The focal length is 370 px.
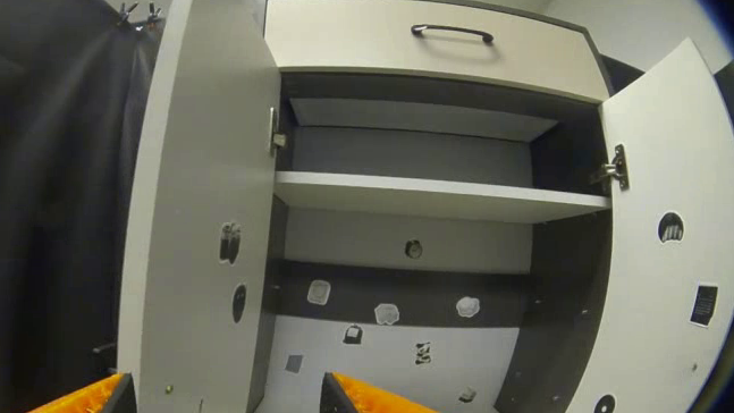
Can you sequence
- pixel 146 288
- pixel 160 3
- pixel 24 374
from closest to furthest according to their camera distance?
pixel 146 288, pixel 24 374, pixel 160 3

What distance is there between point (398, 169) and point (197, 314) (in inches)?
22.14

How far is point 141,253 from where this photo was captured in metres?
0.156

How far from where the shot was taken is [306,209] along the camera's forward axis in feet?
2.303

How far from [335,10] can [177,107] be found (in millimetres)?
415

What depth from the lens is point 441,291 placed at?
27.18 inches

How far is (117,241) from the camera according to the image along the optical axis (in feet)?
2.511

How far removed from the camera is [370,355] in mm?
663

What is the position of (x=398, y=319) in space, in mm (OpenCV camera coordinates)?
(74, 242, 679)

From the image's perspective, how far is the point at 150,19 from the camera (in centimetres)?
89.6

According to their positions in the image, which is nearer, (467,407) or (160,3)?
(467,407)

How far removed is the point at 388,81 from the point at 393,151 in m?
0.248

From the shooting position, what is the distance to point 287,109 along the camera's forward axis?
61.1 cm

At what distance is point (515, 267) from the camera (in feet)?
2.250

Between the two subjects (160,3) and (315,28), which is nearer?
(315,28)

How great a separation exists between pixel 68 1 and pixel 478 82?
0.884 meters

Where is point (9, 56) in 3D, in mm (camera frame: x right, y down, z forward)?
(-613, -347, 369)

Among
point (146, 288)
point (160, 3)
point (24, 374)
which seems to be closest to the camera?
point (146, 288)

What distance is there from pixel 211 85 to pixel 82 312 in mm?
810

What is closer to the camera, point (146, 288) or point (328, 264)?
point (146, 288)

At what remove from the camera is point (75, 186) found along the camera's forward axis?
641mm

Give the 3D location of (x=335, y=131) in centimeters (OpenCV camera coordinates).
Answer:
(-5.9, -17.5, 73.6)

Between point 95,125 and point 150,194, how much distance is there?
32.48 inches
